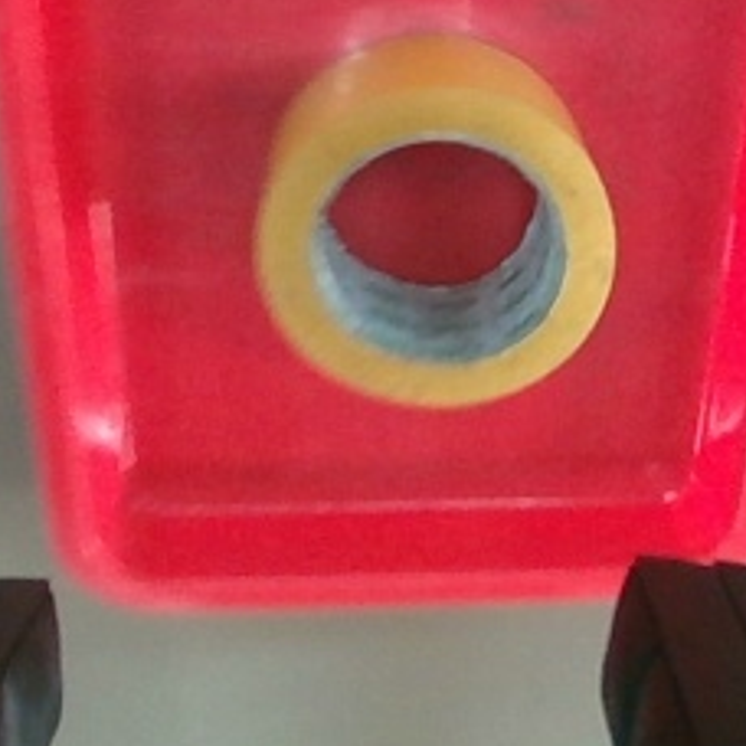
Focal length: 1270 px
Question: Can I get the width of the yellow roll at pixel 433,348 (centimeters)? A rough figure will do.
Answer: Looks like 11 cm.

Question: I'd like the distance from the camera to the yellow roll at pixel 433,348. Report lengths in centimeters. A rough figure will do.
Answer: Maybe 42 cm.

